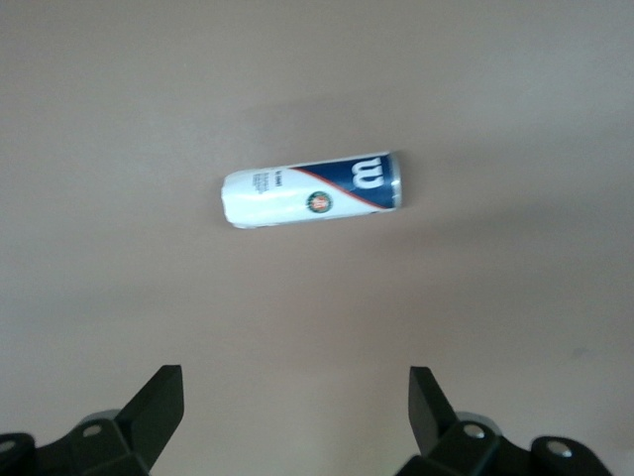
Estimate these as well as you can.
depth to the spot at (x=369, y=231) = 53.0 centimeters
depth at the spot at (x=442, y=213) = 51.9 centimeters
the spot at (x=442, y=213) → the spot at (x=67, y=455) length = 48.9 centimeters
the spot at (x=9, y=282) depth from viewpoint = 57.8 centimeters
the spot at (x=537, y=248) depth (from camera) = 52.3 centimeters
the spot at (x=115, y=151) depth (from camera) = 52.3 centimeters
